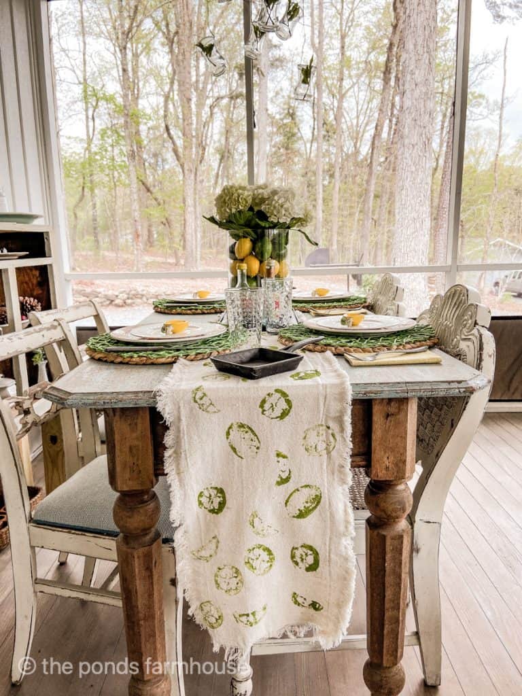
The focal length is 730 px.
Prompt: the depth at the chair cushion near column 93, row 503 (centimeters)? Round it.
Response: About 173 cm from the camera.

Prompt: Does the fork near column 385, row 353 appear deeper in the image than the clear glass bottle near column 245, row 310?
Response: nope

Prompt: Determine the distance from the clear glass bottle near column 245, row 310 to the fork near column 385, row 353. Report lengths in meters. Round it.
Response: My estimate is 0.45 m.

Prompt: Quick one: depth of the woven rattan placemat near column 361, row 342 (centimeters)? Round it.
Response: Looks like 175 cm.

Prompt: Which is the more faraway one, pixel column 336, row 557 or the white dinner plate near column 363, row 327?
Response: Looks like the white dinner plate near column 363, row 327.

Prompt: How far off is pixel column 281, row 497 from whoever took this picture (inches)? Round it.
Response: I'd estimate 59 in.

